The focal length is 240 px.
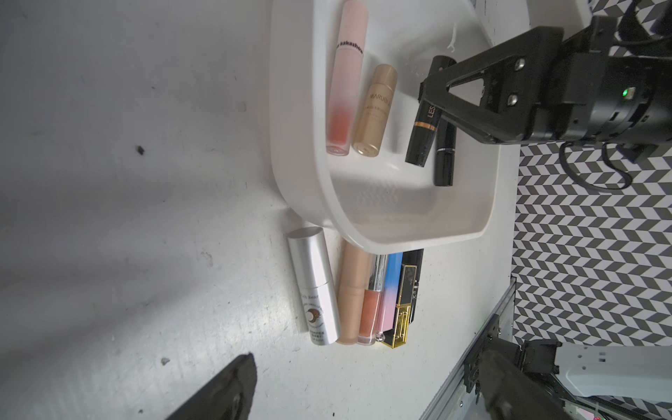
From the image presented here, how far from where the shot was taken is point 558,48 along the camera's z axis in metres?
0.155

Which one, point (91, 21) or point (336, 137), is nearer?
point (91, 21)

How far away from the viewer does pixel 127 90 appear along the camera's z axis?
0.101m

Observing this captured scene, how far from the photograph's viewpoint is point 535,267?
68.2 cm

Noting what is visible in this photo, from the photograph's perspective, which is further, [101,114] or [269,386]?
[269,386]

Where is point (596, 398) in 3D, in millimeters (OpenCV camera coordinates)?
(370, 249, 360)

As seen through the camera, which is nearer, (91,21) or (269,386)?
(91,21)

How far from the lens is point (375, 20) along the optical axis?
0.596 feet

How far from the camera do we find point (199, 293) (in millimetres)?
125

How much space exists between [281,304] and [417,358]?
229 mm

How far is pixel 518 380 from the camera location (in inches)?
2.95

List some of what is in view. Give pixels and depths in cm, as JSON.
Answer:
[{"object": "gold tube", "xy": [374, 109], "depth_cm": 18.7}, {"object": "silver tube", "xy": [316, 287], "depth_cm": 15.5}, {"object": "black lipstick", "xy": [422, 138], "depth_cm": 19.7}, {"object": "pink gloss tube", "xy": [345, 84], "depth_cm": 16.7}]

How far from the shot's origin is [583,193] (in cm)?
58.5

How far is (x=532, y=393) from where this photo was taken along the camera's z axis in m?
0.069

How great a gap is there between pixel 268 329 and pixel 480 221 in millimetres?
228

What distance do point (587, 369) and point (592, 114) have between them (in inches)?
15.44

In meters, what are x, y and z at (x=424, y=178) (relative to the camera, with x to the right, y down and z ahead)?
(0.081, -0.054, 0.281)

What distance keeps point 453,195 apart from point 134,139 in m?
0.290
